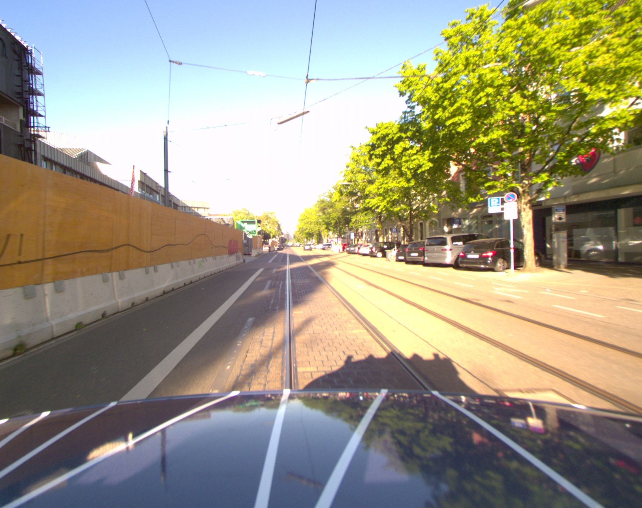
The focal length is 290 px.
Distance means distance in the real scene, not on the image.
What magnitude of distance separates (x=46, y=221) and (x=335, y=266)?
17768mm

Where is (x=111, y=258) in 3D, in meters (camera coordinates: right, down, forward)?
(-5.17, 0.12, 6.50)

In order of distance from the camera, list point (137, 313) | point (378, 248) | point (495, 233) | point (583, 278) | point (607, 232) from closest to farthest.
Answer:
point (137, 313), point (583, 278), point (607, 232), point (495, 233), point (378, 248)

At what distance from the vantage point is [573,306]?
27.4ft

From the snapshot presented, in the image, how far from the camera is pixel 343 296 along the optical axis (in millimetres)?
9188

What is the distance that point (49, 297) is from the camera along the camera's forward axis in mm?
4633

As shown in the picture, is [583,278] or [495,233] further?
[495,233]

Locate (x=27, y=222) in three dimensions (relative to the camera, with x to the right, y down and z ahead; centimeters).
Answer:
(-485, -52, 416)

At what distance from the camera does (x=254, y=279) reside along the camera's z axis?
534 inches

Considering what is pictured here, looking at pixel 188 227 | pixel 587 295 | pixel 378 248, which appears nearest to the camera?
pixel 587 295

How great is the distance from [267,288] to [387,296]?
4386 millimetres

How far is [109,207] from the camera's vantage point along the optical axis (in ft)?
20.6

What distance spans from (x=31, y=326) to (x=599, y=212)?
21.5 meters

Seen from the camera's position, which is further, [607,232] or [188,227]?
[607,232]

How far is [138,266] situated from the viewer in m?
7.69

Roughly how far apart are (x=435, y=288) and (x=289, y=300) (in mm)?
5561

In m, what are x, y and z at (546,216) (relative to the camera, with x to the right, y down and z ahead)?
(12.82, -2.21, 18.42)

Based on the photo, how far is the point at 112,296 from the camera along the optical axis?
21.2ft

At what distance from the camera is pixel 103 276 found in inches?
245

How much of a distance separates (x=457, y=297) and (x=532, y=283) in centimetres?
526

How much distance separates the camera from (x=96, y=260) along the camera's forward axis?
19.5 feet

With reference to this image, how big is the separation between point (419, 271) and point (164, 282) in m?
14.4
